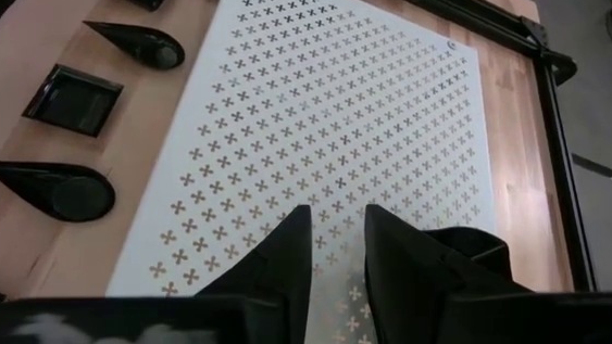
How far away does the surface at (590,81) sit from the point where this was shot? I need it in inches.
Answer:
approx. 90.4 in
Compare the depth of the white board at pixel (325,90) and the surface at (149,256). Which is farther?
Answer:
the white board at pixel (325,90)
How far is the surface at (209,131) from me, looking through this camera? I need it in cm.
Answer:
approx. 20.8 cm
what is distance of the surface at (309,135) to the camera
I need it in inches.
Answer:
approx. 9.1 in
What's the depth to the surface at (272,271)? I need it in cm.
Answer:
approx. 6.7 cm
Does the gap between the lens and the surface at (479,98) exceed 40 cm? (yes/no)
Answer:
no
